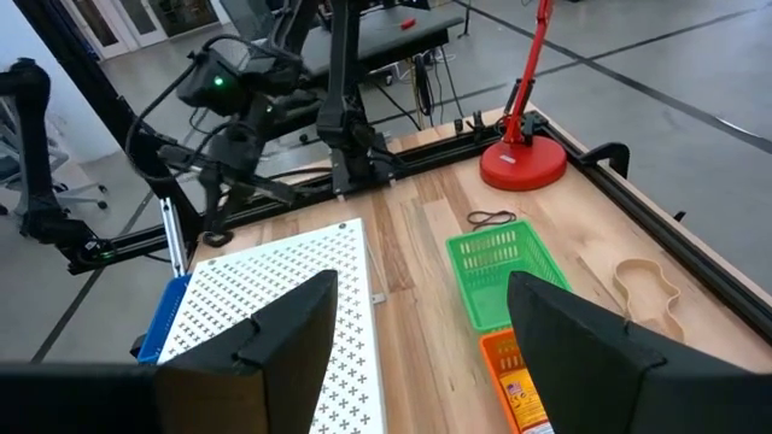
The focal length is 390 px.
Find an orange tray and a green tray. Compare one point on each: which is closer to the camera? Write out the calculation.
Orange tray: at (499, 349), depth ≈ 40.8 cm
Green tray: at (497, 251), depth ≈ 53.8 cm
Comparison: 40.8 < 53.8
Answer: orange tray
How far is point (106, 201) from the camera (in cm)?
319.3
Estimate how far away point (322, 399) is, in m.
0.306
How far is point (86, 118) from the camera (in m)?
3.456
